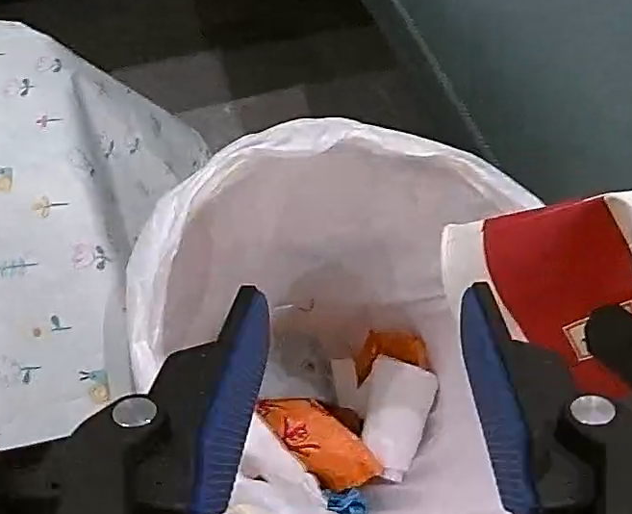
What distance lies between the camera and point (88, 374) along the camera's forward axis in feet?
0.917

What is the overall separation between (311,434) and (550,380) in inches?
13.41

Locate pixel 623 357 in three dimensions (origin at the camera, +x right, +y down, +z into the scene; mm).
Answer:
(88, 33, 155)

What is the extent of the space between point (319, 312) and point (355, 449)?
0.130 metres

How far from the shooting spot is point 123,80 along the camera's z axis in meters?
0.896

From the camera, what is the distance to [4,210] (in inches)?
12.10

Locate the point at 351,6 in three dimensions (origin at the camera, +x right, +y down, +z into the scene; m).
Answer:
(0.065, -0.478, 1.060)

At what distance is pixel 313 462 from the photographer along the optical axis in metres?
0.406

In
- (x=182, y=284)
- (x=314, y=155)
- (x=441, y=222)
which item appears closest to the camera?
(x=182, y=284)

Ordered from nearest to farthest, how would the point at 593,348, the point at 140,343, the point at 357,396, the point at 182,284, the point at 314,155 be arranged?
the point at 593,348 → the point at 140,343 → the point at 182,284 → the point at 314,155 → the point at 357,396

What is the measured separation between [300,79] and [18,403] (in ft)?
2.635

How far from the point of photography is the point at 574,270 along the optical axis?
17.6 centimetres

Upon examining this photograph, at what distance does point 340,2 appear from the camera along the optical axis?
3.467 feet

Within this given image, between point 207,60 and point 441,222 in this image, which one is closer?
point 441,222

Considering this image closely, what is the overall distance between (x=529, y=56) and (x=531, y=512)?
1.789 feet

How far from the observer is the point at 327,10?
1.044m

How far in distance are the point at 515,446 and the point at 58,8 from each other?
1.079 m

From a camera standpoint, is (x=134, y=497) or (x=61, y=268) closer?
(x=134, y=497)

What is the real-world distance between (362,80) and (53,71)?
706 millimetres

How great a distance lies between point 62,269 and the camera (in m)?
0.300

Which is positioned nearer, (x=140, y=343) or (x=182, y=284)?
(x=140, y=343)

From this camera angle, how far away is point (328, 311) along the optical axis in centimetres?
50.0

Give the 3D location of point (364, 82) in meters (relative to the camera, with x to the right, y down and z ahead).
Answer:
(0.082, -0.300, 0.988)
